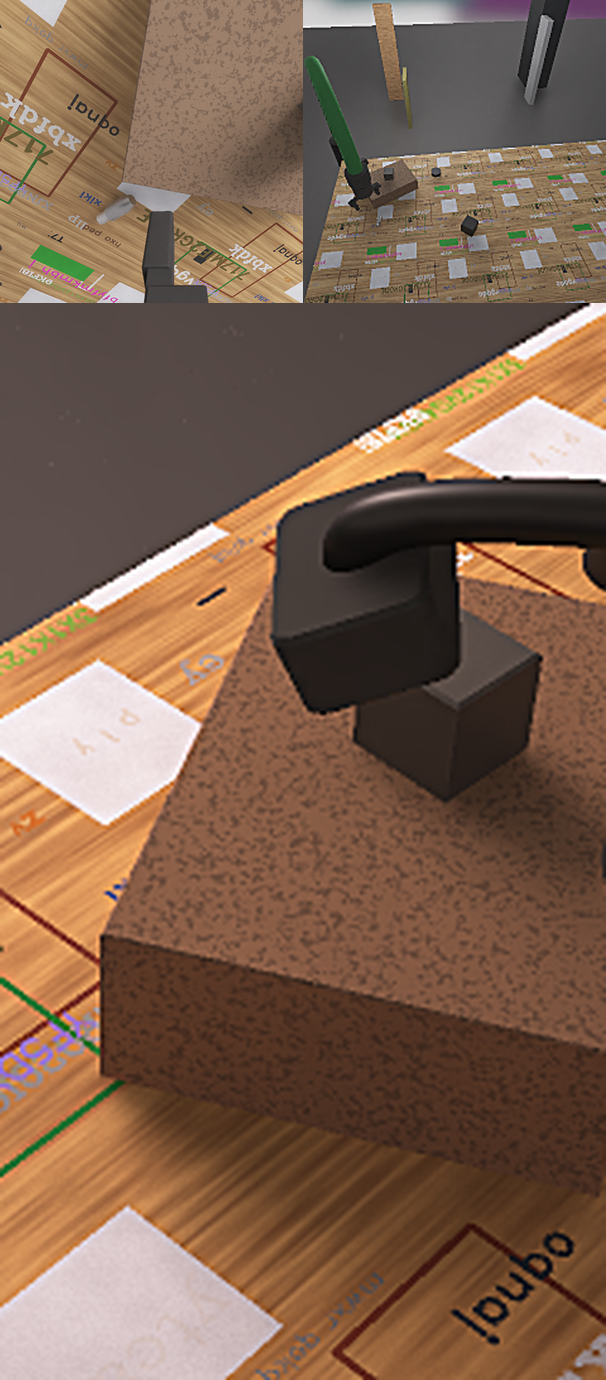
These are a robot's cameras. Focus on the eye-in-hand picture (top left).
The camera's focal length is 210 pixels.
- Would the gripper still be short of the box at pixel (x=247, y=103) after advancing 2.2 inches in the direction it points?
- Nope.
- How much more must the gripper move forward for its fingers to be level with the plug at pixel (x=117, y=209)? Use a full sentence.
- Measured along the approach axis, the fingertips are short of the plug at pixel (x=117, y=209) by 67 millimeters.
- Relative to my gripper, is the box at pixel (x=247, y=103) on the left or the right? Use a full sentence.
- To grasp the box at pixel (x=247, y=103), the jaws have to slide right.
